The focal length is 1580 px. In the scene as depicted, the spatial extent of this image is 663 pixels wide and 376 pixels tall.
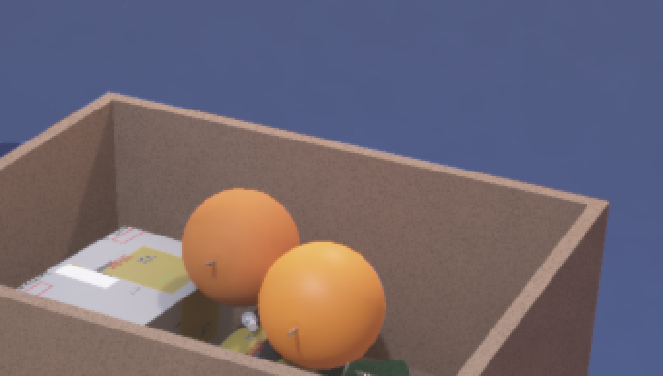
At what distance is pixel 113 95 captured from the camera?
121.6cm

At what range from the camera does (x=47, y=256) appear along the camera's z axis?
1170 mm

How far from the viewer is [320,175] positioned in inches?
45.39

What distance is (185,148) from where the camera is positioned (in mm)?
1198

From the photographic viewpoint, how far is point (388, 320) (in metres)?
1.177

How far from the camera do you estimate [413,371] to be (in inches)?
46.54

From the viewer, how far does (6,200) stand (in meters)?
1.106

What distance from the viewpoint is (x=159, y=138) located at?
120.5cm
